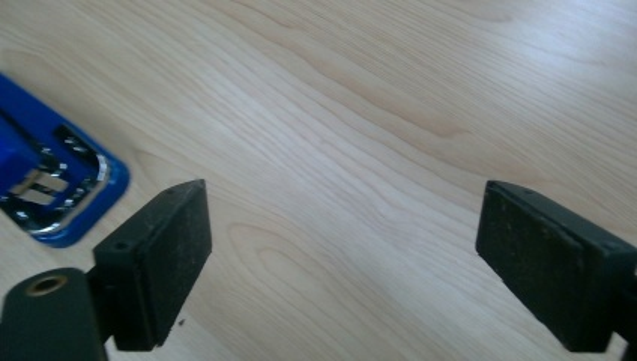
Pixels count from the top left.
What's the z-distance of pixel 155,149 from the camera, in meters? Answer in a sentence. It's roughly 0.197 metres from the lens.
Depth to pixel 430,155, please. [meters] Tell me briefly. 0.193 metres or so.
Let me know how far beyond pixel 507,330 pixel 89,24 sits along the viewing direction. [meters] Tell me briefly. Looks like 0.067 metres.
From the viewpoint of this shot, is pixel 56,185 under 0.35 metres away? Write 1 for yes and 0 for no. 1
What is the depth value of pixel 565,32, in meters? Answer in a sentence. It's about 0.220 metres away.
